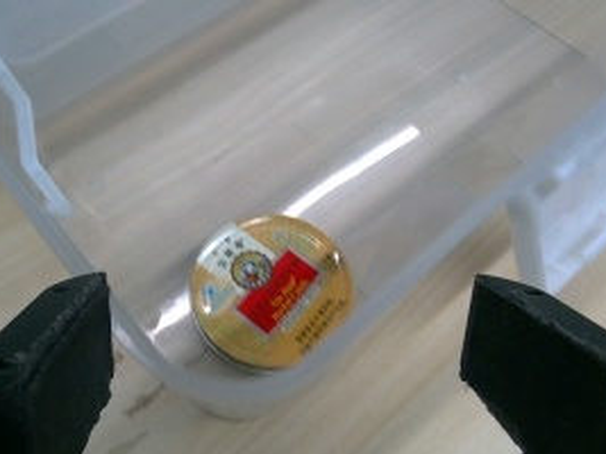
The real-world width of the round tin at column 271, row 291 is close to 7.0 cm.
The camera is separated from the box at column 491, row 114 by 28.1 cm.
